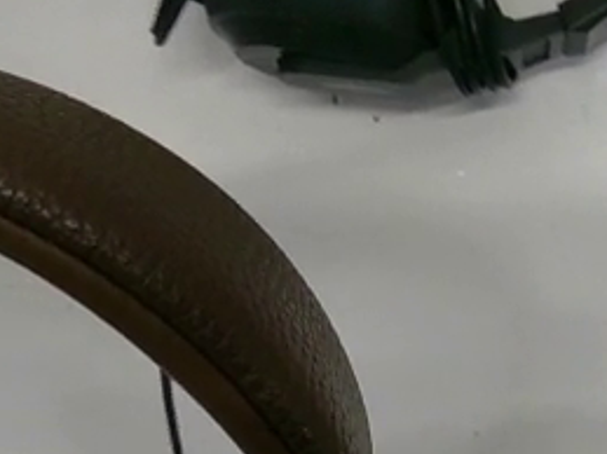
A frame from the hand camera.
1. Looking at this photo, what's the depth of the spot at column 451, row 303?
About 13.7 inches.
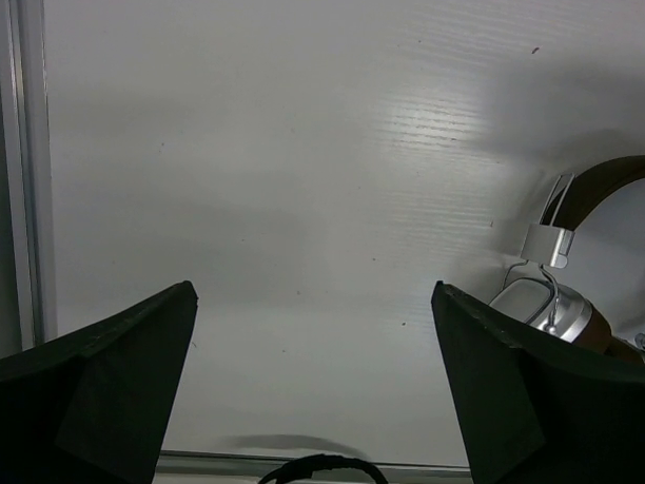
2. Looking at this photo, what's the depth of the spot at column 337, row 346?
About 12.4 inches.
